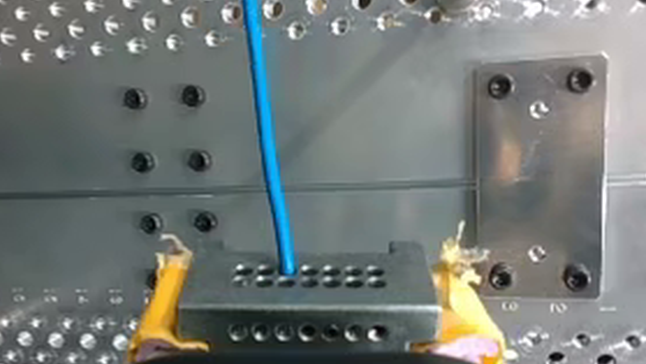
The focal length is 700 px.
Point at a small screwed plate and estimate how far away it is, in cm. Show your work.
Pixel: (540, 172)
Edge pixels: (533, 295), (540, 61)
Size in the image = √((540 − 533)² + (295 − 61)²) = 234 px
True size ≈ 9.8 cm
Distance from the camera = focal length × true size / size in the image = 700 × 9.8 / 234 = 29.3 cm
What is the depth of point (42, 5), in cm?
34.1
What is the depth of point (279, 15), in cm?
31.5
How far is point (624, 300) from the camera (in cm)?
29.9
